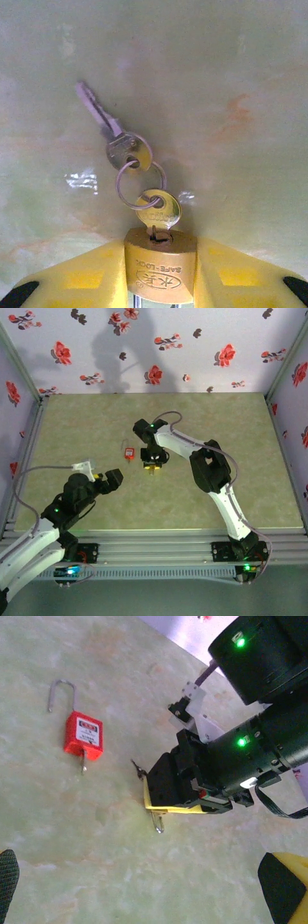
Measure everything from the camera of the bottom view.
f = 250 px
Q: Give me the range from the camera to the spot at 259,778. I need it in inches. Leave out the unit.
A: 8.9
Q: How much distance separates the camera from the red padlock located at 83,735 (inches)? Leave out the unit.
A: 10.5
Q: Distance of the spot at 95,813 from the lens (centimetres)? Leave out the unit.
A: 25.8
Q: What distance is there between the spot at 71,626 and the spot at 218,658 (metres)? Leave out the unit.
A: 0.281
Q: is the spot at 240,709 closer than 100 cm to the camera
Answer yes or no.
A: yes
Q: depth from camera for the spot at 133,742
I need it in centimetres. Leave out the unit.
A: 34.9
